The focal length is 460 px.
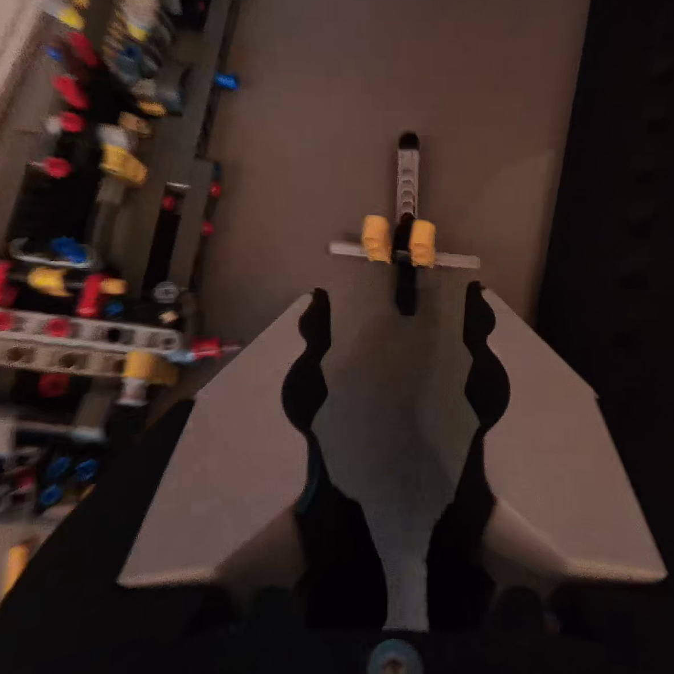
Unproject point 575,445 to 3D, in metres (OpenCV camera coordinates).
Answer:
(0.044, 0.020, 0.077)

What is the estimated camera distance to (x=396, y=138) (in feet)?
0.63

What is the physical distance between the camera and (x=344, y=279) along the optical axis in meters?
0.18

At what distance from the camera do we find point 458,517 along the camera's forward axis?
0.509ft

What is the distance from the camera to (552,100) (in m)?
0.19

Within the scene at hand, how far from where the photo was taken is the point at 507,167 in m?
0.19

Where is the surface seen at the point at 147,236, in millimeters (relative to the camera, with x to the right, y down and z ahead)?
(-65, -35, 178)

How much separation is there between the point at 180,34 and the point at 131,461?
0.613 feet

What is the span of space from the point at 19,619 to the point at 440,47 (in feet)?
0.76

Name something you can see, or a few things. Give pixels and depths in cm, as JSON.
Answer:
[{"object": "partly built chassis", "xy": [31, 335], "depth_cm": 15.3}, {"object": "small sub-assembly", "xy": [406, 240], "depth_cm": 17.0}]

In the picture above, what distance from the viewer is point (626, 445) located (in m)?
0.08

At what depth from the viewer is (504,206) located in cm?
18.3

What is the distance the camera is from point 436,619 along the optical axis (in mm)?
149
